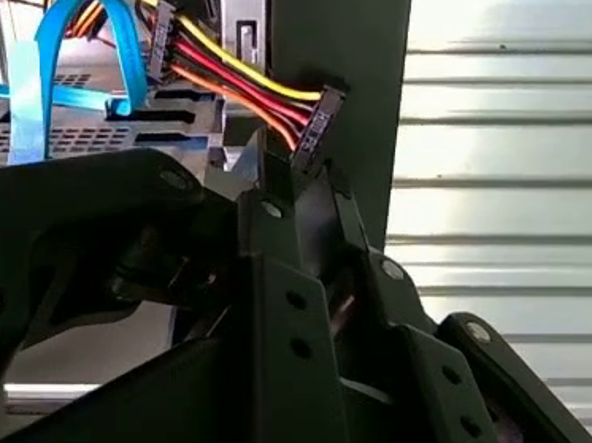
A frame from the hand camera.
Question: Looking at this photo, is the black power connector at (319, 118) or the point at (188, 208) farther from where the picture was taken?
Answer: The black power connector at (319, 118).

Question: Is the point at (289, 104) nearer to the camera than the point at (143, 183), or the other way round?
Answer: The point at (143, 183).

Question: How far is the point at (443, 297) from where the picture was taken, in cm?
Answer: 42.6 centimeters.

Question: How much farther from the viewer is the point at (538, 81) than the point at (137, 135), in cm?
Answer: 11.8 centimeters.

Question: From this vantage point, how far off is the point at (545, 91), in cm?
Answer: 35.9 centimeters.

